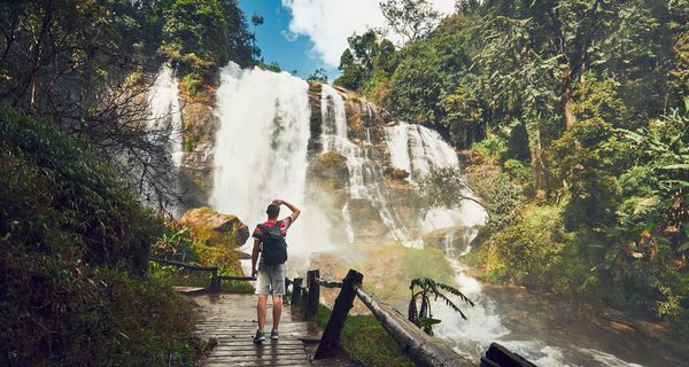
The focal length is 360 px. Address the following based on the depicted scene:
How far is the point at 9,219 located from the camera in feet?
11.3

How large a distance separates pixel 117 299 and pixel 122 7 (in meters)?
36.0

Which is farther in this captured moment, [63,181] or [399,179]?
[399,179]

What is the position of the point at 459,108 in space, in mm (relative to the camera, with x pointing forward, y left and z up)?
(34500, -11135, 7257)

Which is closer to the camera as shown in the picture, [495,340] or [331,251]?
[495,340]

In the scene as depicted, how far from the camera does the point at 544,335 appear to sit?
1370cm

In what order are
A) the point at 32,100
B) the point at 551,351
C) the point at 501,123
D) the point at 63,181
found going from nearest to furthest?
the point at 63,181
the point at 32,100
the point at 551,351
the point at 501,123

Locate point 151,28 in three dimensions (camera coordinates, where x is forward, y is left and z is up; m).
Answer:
(32.59, 17.64, 14.18)

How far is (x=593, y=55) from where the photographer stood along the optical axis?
25.3 m

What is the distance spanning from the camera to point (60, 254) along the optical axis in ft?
12.0

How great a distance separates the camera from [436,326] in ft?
47.8

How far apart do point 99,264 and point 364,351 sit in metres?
4.37

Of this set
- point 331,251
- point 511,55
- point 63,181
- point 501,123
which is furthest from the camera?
point 501,123

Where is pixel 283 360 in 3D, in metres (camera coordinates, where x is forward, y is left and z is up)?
(4.33, 0.74, -2.15)

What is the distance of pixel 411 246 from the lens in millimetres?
23688

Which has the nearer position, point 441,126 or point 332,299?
point 332,299

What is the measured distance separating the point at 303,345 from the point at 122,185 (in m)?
4.93

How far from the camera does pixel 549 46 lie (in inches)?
1032

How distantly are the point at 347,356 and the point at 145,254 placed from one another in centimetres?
517

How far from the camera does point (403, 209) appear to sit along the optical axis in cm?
2733

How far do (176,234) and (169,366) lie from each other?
10.7 m

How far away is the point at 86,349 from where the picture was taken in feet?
10.7

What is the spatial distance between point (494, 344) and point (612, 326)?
1638 centimetres
